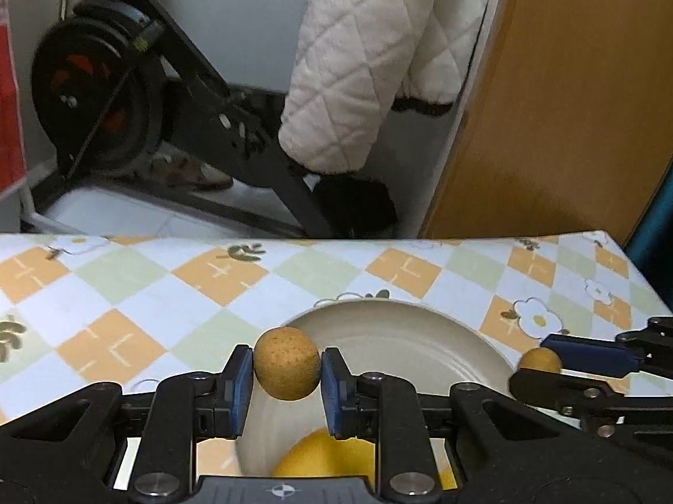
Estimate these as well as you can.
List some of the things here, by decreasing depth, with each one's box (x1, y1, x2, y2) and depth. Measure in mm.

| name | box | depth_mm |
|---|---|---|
| white plate | [236, 298, 512, 476] | 291 |
| yellow fruit | [272, 428, 456, 489] | 178 |

